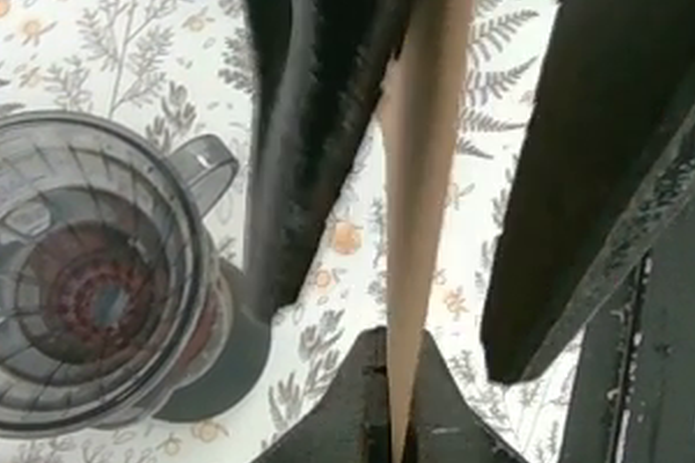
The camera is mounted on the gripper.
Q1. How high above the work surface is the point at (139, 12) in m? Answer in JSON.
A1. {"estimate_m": 0.000}

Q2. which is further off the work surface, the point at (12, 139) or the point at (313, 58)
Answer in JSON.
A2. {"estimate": "point at (313, 58)"}

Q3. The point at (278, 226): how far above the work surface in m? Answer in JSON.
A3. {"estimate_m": 0.393}

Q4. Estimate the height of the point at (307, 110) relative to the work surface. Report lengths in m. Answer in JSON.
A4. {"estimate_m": 0.404}

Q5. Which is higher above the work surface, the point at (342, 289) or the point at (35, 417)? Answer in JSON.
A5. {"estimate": "point at (35, 417)"}

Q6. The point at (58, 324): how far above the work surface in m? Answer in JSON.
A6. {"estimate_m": 0.143}

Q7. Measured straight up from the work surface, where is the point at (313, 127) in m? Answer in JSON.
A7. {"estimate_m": 0.402}

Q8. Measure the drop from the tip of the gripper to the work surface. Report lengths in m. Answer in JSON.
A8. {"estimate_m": 0.337}

